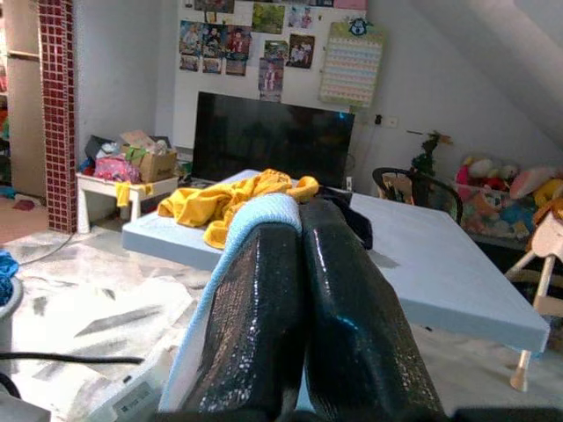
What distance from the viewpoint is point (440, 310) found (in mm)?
610

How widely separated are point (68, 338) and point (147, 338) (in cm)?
28.6

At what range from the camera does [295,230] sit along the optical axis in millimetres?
77

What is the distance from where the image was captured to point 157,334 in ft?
4.741

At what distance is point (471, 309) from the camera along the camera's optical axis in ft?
1.984

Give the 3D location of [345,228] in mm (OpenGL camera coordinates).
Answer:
(14, -4, -78)

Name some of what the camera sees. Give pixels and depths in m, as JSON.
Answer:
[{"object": "cloth", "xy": [254, 221], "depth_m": 0.081}]

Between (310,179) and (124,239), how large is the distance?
1.482ft

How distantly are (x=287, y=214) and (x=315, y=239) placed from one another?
0.012 metres

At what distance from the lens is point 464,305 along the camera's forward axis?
0.613 meters

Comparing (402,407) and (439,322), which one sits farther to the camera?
(439,322)

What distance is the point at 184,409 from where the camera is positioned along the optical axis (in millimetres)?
72

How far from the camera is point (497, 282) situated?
736 mm

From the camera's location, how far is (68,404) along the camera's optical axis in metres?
1.105

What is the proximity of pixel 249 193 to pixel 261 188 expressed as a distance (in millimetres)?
32

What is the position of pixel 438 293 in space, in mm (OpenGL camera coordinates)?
(284, -153, -643)
